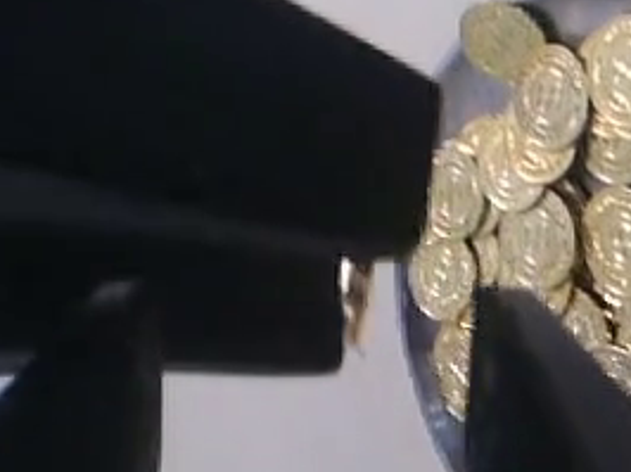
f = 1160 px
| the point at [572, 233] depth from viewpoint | 39.4 centimetres |
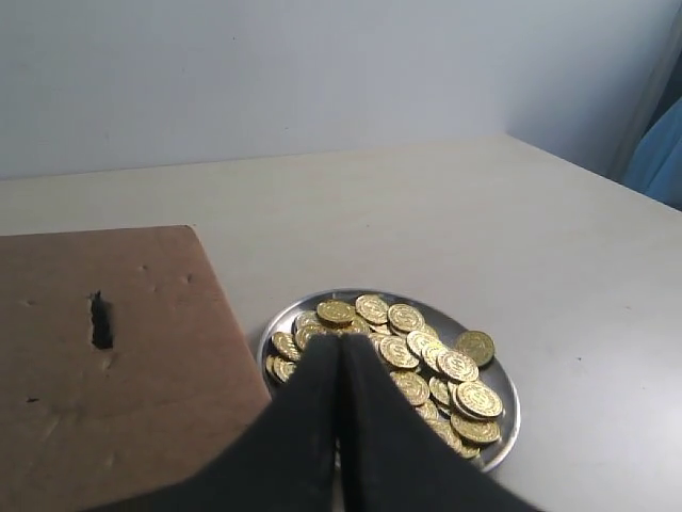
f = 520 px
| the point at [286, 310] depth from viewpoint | 44.5 centimetres |
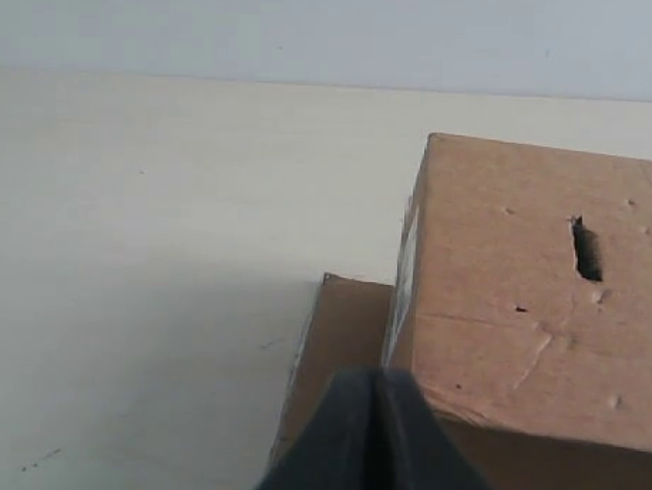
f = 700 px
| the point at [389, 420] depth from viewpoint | 9.6 centimetres |
